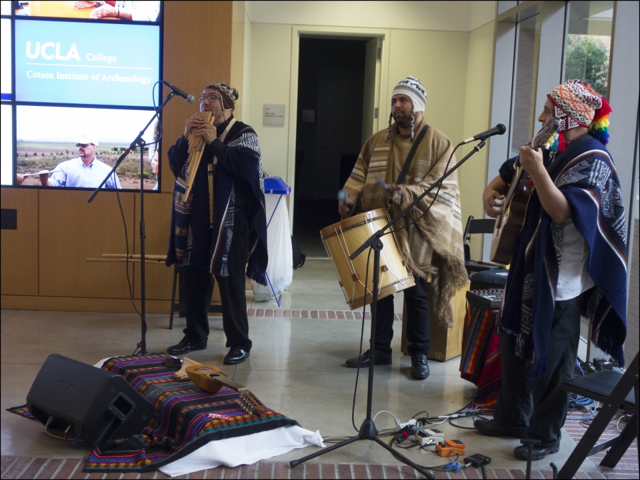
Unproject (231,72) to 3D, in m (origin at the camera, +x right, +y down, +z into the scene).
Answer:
(-0.66, -1.25, 4.74)

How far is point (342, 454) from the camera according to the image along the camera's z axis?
266 centimetres

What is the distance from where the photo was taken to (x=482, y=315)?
3330 millimetres

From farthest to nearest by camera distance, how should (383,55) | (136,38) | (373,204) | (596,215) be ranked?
(383,55) → (136,38) → (373,204) → (596,215)

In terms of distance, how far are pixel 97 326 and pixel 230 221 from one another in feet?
4.56

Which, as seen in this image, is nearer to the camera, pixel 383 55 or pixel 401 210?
pixel 401 210

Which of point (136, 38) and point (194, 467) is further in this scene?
point (136, 38)

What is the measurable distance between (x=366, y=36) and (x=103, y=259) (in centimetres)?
433

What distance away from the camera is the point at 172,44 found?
466 cm

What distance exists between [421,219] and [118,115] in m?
2.46

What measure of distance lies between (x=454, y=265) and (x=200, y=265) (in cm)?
151

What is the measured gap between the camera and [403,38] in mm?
7223

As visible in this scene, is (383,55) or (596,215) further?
(383,55)

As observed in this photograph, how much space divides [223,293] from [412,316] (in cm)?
113

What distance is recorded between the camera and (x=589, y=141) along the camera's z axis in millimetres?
2559

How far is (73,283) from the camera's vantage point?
15.7 ft

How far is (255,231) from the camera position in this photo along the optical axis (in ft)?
12.8

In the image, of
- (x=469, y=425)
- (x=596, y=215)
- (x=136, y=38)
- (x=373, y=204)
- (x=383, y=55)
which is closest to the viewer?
(x=596, y=215)

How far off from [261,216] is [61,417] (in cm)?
171

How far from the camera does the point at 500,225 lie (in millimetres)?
2846

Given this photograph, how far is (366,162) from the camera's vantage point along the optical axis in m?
3.85

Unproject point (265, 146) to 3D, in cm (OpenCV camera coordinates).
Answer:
(-64, -108, 737)

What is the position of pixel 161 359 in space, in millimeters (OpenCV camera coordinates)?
(-830, 625, 3324)
